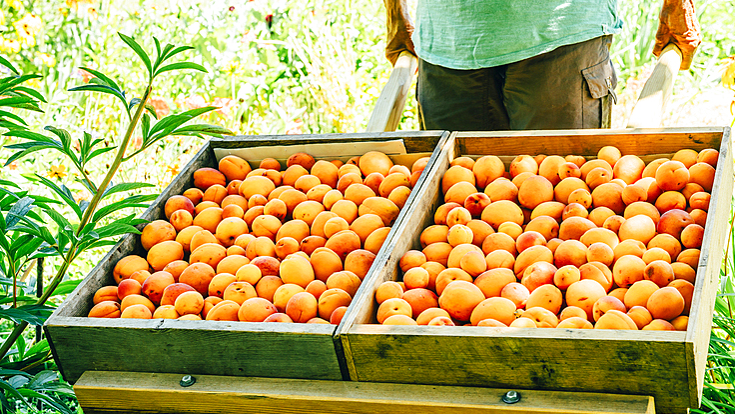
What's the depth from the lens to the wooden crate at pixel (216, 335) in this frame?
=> 1.260 m
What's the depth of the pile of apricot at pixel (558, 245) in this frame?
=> 1.392 m
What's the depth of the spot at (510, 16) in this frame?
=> 1.797 m
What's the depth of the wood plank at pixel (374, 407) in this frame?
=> 1.242 m
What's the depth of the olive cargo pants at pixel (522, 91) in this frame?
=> 1.864 m
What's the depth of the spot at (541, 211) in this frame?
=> 1.464 m
